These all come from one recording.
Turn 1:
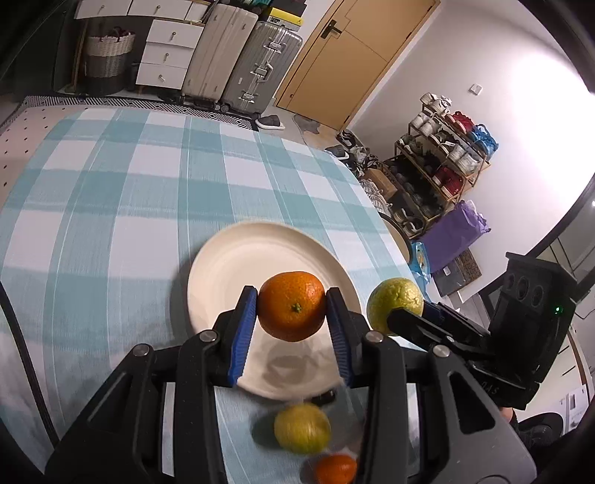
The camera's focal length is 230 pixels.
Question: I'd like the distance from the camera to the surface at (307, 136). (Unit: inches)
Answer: 72.6 inches

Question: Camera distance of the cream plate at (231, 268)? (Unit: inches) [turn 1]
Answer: 9.2 inches

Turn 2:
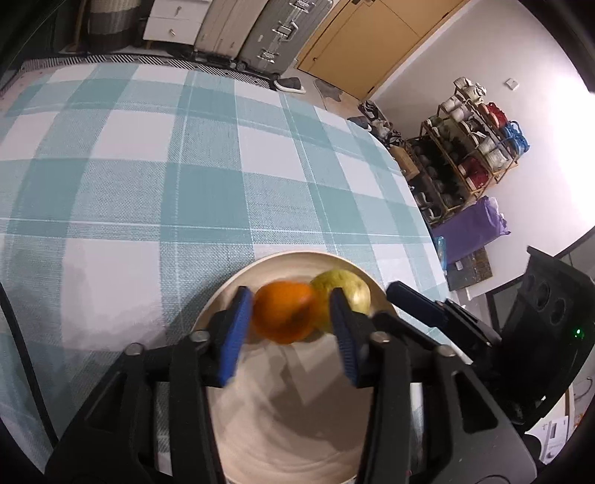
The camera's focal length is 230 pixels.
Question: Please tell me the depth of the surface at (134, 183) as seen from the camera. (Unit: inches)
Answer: 5.7 inches

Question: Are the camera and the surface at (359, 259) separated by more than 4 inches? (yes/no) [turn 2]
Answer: Yes

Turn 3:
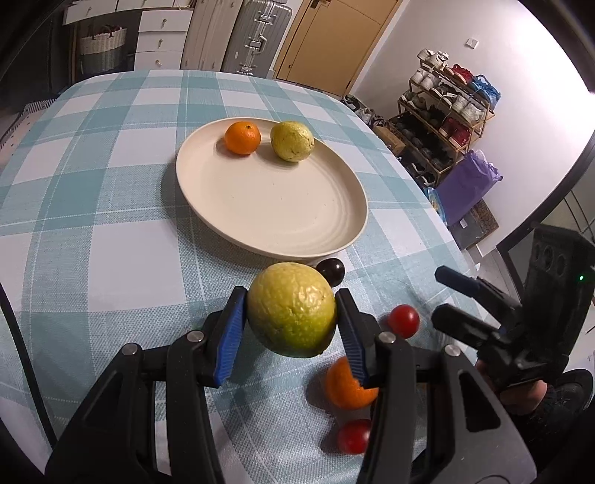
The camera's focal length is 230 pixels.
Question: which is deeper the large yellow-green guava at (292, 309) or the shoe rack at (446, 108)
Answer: The shoe rack

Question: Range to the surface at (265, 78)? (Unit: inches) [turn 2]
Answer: 48.5 inches

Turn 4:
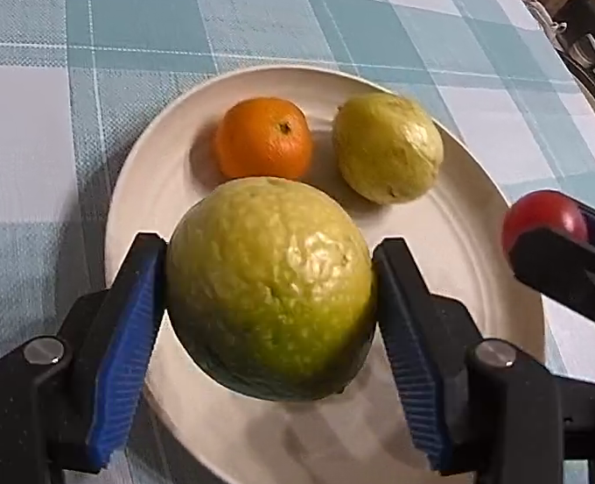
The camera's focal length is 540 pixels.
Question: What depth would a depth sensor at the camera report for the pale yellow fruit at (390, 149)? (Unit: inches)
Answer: 8.4 inches

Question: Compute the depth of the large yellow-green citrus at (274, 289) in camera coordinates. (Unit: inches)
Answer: 3.9 inches

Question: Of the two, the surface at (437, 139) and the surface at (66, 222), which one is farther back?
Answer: The surface at (437, 139)

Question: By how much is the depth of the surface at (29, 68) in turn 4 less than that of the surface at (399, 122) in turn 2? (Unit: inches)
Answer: 65.0 inches

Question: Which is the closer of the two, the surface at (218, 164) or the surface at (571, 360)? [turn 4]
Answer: The surface at (218, 164)

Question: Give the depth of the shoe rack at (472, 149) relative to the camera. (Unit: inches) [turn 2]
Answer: 43.5 inches

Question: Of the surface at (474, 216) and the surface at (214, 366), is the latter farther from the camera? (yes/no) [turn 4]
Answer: No

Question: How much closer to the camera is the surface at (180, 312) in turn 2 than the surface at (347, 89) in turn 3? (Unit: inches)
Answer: 81.4 inches

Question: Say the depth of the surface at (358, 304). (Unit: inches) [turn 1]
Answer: 10.2 inches

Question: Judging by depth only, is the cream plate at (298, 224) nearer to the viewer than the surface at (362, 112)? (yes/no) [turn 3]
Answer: Yes

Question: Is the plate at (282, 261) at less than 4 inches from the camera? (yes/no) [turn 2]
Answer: No

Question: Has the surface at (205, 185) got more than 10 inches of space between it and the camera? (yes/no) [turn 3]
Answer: No

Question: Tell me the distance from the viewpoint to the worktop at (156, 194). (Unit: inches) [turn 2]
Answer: 6.0 inches

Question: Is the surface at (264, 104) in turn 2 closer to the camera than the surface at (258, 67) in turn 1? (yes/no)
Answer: Yes

